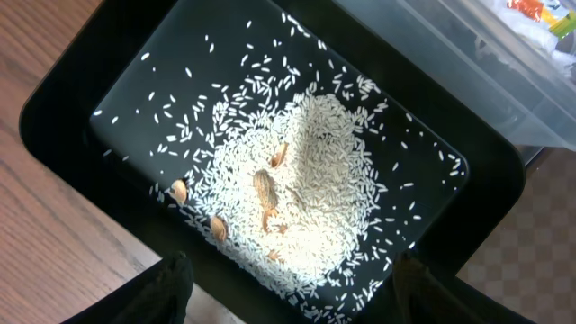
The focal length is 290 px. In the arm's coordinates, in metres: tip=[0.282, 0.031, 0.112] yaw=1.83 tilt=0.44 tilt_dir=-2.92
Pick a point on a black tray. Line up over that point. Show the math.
Black tray: at (111, 40)
Where the gripper would land: (285, 206)
Gap right in the picture ≈ -0.116 m
Gap up in the picture ≈ 0.110 m
Picture right, in the arm's axes = (cos(yaw), sin(yaw)) = (cos(1.83), sin(1.83)) = (-0.256, 0.967)
Picture up, in the arm's axes = (-sin(yaw), cos(yaw)) = (-0.967, -0.256)
Move = gap right · picture right + gap up · picture up = -0.116 · (-0.256, 0.967) + 0.110 · (-0.967, -0.256) = (-0.077, -0.140) m
New position = tip + move = (0.282, 0.031) + (-0.077, -0.140) = (0.205, -0.109) m
Distance to move = √((-0.077)² + (-0.140)²) = 0.160 m
Lined up already (within 0.02 m)? 0.160 ≥ 0.02, so no
